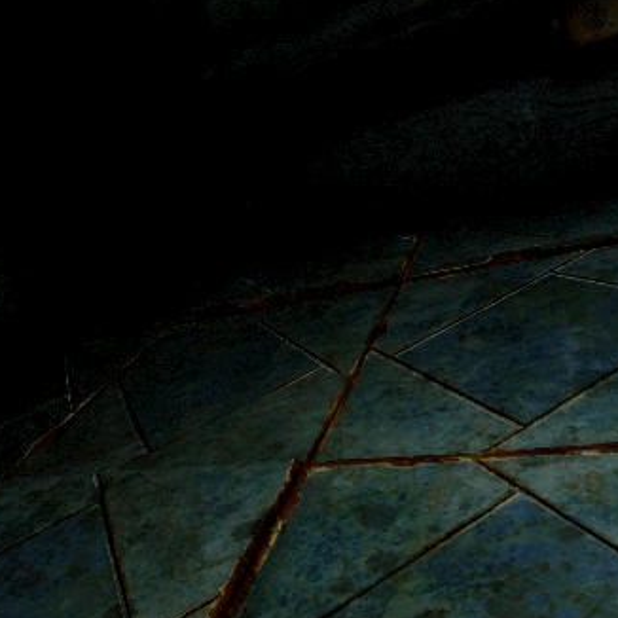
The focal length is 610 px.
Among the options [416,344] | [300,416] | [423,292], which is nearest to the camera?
[300,416]

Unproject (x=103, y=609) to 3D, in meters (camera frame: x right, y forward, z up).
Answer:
(-0.35, 1.03, -0.52)

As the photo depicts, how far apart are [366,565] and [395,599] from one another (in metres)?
0.09

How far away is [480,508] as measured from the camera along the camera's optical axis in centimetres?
98

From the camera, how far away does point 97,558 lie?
1.17 metres

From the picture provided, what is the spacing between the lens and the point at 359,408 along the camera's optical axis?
4.64ft

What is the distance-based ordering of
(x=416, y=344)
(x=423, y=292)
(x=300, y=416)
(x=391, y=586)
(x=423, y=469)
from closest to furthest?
(x=391, y=586), (x=423, y=469), (x=300, y=416), (x=416, y=344), (x=423, y=292)

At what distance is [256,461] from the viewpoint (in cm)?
135

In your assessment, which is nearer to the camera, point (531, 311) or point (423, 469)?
point (423, 469)

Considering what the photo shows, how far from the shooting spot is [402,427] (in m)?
1.28

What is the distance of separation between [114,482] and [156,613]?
498mm

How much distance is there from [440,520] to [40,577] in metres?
0.79

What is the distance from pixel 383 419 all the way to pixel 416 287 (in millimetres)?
762

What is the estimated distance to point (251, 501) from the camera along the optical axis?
1.17 meters

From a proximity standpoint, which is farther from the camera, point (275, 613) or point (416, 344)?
point (416, 344)

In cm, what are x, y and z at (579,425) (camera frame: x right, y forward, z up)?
(50, 109, -22)

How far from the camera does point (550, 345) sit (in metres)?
1.38

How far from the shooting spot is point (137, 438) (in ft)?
5.47

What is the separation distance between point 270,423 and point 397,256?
98cm

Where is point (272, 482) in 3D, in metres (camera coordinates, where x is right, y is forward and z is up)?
(-0.07, 1.20, -0.36)

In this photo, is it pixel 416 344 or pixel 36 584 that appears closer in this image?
pixel 36 584

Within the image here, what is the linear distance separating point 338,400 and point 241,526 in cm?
46

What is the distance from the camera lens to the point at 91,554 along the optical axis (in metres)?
1.19
